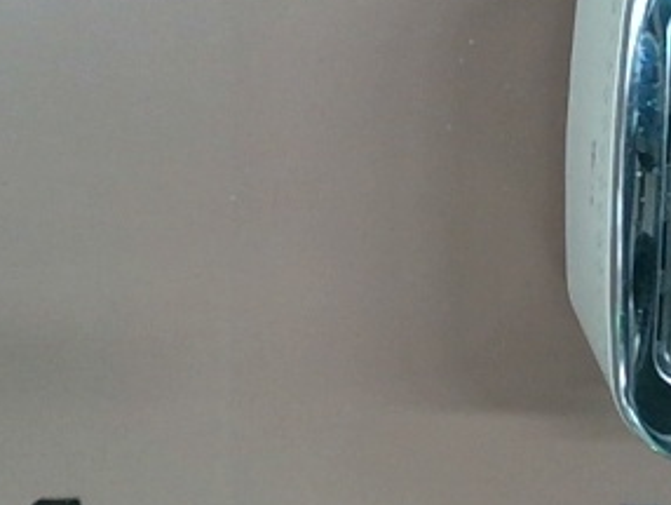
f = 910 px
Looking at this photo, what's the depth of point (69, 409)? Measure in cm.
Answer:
62.2 centimeters.
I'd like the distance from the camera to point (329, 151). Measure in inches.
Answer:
22.2 inches.
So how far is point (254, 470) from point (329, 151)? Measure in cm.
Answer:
21.9 centimeters.
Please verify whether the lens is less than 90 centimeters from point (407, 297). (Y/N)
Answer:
Y.
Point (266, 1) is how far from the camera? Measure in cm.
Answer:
54.6 centimeters.
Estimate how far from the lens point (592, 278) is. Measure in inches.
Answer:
17.2 inches.
